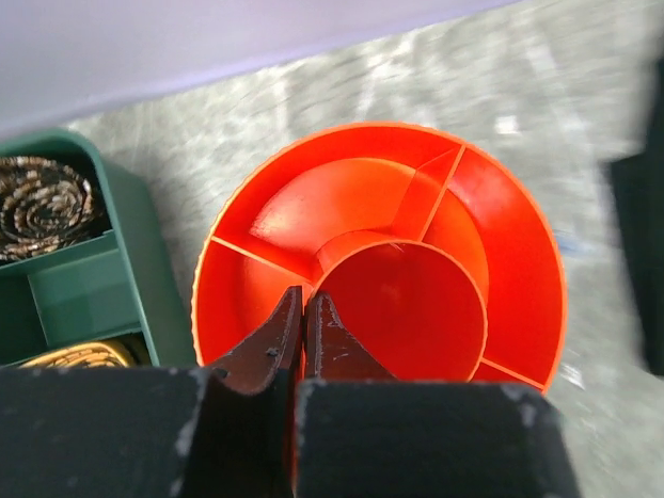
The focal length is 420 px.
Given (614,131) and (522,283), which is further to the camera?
(614,131)

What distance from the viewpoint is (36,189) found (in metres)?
0.265

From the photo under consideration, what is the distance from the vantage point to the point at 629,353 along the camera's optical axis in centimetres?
31.9

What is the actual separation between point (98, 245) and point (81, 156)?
0.213 feet

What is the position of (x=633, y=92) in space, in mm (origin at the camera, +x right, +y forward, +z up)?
(230, 317, 120)

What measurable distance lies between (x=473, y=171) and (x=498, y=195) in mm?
15

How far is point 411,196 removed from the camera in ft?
0.595

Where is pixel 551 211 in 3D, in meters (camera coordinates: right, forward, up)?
(0.168, 0.319, 0.029)

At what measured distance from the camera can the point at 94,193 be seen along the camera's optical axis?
24.7 cm

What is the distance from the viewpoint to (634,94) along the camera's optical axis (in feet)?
1.040

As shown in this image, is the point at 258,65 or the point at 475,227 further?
the point at 258,65

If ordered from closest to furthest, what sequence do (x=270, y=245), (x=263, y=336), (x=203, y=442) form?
(x=203, y=442) < (x=263, y=336) < (x=270, y=245)

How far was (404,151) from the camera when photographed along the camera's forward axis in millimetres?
179

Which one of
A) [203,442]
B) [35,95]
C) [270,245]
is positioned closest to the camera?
[203,442]

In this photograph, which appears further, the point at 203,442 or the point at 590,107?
the point at 590,107

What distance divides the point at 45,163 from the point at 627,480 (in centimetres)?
46.2

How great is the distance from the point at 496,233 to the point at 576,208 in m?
0.177

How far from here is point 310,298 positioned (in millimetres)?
131

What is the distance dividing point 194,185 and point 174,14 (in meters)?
0.132

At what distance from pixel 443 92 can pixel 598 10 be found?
0.134 m

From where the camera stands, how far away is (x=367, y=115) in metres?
0.317

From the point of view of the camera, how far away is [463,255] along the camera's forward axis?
19.3 centimetres

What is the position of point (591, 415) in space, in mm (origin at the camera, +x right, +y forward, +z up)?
(200, 319, -128)
